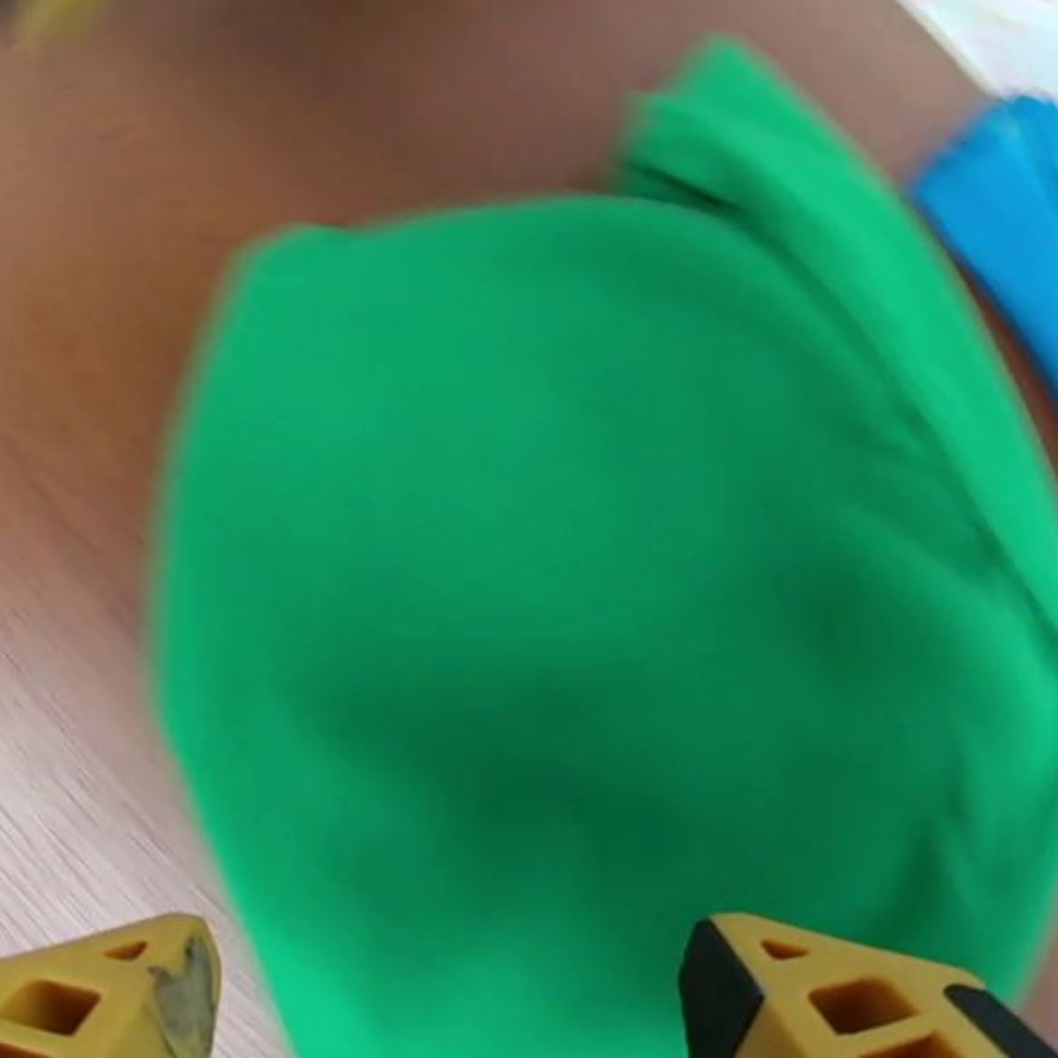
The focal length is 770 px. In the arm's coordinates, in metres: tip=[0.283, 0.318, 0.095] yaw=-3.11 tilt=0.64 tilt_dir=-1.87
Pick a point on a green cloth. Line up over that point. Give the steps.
Green cloth: at (620, 582)
Spot straight below the gripper: (402, 818)
Gap right in the image ≈ 0.054 m
Gap up in the image ≈ 0.054 m
Image right, in the arm's axes = (cos(yaw), sin(yaw)) = (cos(-3.11), sin(-3.11)) = (-1.000, -0.032)
Image up, in the arm's axes = (-sin(yaw), cos(yaw)) = (0.032, -1.000)
Move = gap right * image right + gap up * image up = 0.054 * (-1.000, -0.032) + 0.054 * (0.032, -1.000) = (-0.052, -0.056) m
Target = tip + move = (0.283, 0.318) + (-0.052, -0.056) = (0.231, 0.262) m
Distance to move = sqrt((-0.052)^2 + (-0.056)^2) = 0.076 m
Lined up before the move (within 0.02 m)? 0.076 >= 0.02, so no
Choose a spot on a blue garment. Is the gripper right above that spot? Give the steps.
Blue garment: at (1019, 200)
Spot straight below the gripper: (402, 818)
Gap right in the image ≈ 0.229 m
Gap up in the image ≈ 0.202 m
Image right, in the arm's axes = (cos(yaw), sin(yaw)) = (cos(-3.11), sin(-3.11)) = (-1.000, -0.032)
Image up, in the arm's axes = (-sin(yaw), cos(yaw)) = (0.032, -1.000)
Move = gap right * image right + gap up * image up = 0.229 * (-1.000, -0.032) + 0.202 * (0.032, -1.000) = (-0.223, -0.209) m
Target = tip + move = (0.283, 0.318) + (-0.223, -0.209) = (0.060, 0.109) m
Distance to move = sqrt((-0.223)^2 + (-0.209)^2) = 0.306 m
Lined up (within 0.02 m)? 0.306 >= 0.02, so no
